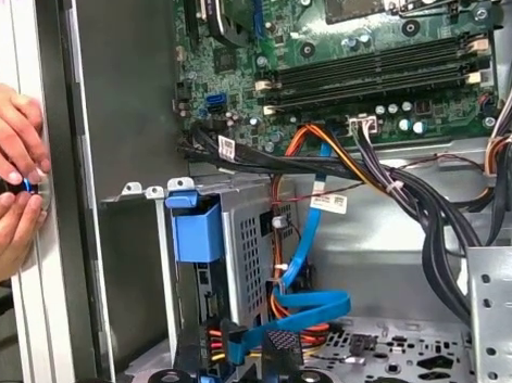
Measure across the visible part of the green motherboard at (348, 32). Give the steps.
Real size ≈ 24.7 cm
Edge pixels: (177, 36), (492, 29)
Apparent size = √((492 - 177)² + (36 - 29)²) = 315 px
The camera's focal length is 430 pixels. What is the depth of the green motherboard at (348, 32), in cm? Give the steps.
Distance = focal length · real size / apparent size = 430 · 24.7 / 315 = 33.7 cm
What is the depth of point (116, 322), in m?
0.280
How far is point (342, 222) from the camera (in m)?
0.358
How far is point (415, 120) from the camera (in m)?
0.308
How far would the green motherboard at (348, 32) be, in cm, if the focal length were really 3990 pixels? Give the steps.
Distance = focal length · real size / apparent size = 3990 · 24.7 / 315 = 312.9 cm
